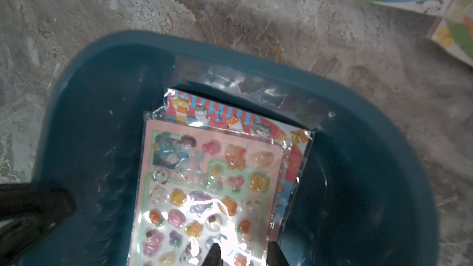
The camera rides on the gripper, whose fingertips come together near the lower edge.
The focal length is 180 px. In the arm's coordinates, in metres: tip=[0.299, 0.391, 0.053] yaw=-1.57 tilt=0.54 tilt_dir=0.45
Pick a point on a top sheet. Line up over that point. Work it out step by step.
Top sheet: at (178, 197)
Going straight down, the gripper lands at: (257, 233)
Offset right in the picture: about -0.038 m
Offset up in the picture: about 0.026 m
Picture right, in the arm's axes = (cos(yaw), sin(yaw)) = (cos(-1.57), sin(-1.57)) = (0.001, -1.000)
Picture up, in the arm's axes = (-sin(yaw), cos(yaw)) = (1.000, 0.001)
Move = offset right * picture right + offset up * picture up = -0.038 * (0.001, -1.000) + 0.026 * (1.000, 0.001) = (0.026, 0.038) m
Goal = tip + move = (0.299, 0.391) + (0.026, 0.038) = (0.325, 0.429) m
Distance to move = sqrt(0.026^2 + 0.038^2) = 0.046 m
Lined up before the move (within 0.02 m)? 0.046 >= 0.02, so no
